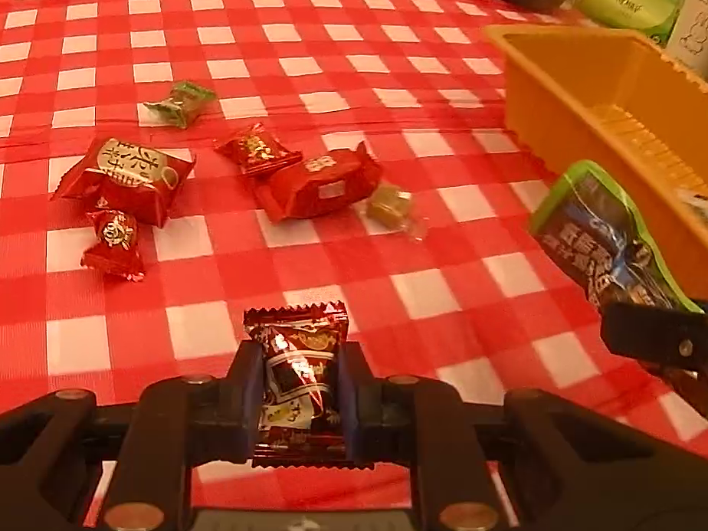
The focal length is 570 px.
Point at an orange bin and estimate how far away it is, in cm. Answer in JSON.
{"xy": [600, 95], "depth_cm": 44.1}
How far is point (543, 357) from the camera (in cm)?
25.2
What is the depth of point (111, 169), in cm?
26.9
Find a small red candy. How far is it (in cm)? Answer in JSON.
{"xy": [340, 178], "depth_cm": 28.9}
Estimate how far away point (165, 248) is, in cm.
27.4
